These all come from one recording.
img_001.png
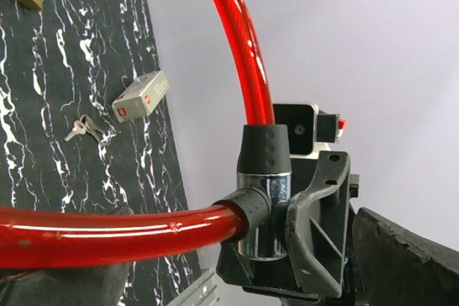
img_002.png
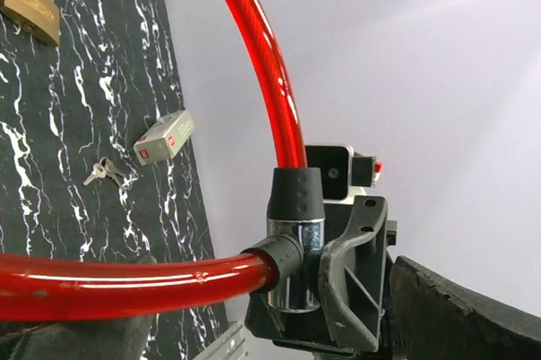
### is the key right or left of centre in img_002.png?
left

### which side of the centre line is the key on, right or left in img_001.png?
left

